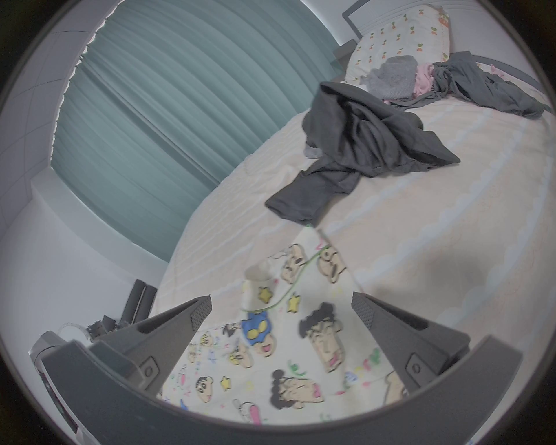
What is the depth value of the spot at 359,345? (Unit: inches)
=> The spot at 359,345 appears at a camera distance of 3.5 in.
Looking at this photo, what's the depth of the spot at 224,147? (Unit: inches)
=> The spot at 224,147 appears at a camera distance of 47.5 in.
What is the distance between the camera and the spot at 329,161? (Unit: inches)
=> The distance from the camera to the spot at 329,161 is 9.3 in.
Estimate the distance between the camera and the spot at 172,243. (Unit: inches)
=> Along the camera's viewing axis, the spot at 172,243 is 73.3 in out.
